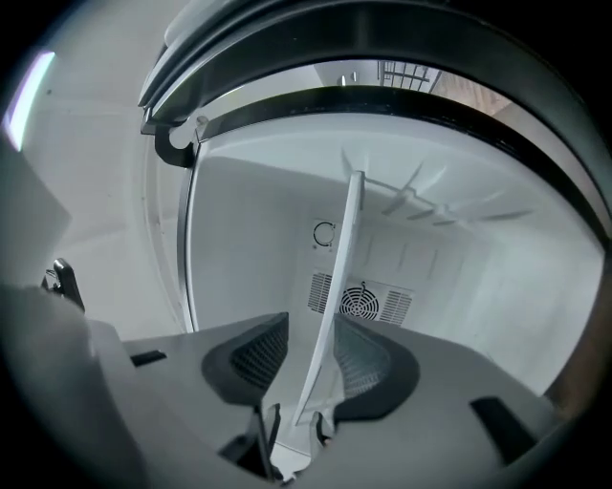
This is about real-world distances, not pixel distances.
How far is point <224, 158> to point <316, 212>?
approx. 19.5 centimeters

Point <403, 267> or point <184, 262>, farther from camera?
point <403, 267>

Point <334, 156> vs point <316, 250>: is the first one nearer the camera? True or false?
true

What's the distance from my viewpoint to point <224, 158>?
approx. 8.8 centimeters

